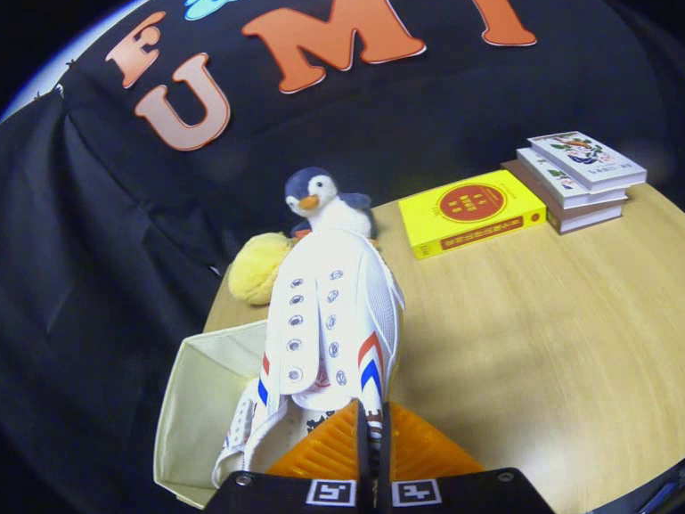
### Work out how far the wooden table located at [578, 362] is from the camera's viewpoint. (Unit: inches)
roughly 9.8 inches

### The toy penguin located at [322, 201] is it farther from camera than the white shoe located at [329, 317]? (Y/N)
Y

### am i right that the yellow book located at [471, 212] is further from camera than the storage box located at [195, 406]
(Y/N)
Y

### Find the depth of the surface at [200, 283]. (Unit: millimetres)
roughly 1026 millimetres

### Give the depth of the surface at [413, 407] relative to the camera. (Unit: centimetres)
roughly 30.6 centimetres

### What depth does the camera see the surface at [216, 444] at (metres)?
roughly 0.310 metres

